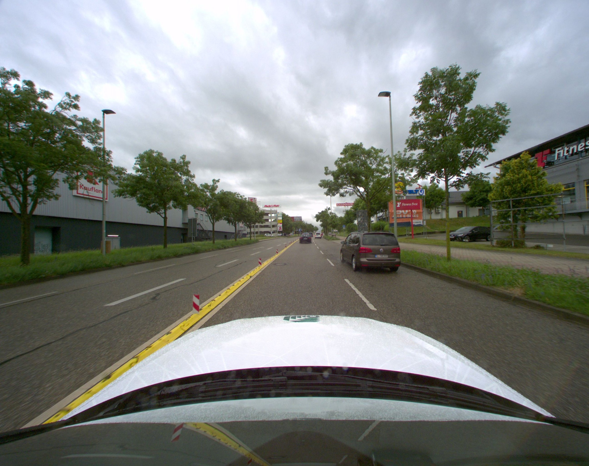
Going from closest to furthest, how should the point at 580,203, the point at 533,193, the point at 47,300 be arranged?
the point at 47,300, the point at 533,193, the point at 580,203

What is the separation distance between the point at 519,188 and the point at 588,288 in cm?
1227

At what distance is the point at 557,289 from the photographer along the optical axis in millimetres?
4736

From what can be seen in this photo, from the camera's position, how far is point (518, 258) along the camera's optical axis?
9650 mm

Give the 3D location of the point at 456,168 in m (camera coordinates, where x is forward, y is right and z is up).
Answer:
(8.75, 6.29, 2.48)

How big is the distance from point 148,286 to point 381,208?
5517 centimetres

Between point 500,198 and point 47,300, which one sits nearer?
point 47,300

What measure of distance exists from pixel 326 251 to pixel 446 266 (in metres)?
10.8

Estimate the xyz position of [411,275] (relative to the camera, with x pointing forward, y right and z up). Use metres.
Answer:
(7.82, 4.01, -1.54)

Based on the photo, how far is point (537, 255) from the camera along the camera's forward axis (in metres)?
10.3

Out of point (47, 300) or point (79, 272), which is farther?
point (79, 272)

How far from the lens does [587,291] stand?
4104 mm

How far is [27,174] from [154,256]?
7.53m

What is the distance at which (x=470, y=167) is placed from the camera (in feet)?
27.7

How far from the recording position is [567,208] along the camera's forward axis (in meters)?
21.9

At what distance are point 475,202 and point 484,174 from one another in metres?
44.1

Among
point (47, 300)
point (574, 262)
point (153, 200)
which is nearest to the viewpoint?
point (47, 300)

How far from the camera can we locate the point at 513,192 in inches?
543

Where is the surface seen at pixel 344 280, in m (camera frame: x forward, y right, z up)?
(6.98, 1.46, -1.52)

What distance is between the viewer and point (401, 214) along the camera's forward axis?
104ft

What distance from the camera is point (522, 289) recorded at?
5.06 metres

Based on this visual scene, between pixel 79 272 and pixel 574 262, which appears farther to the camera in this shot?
pixel 79 272

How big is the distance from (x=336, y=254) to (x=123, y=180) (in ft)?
47.1
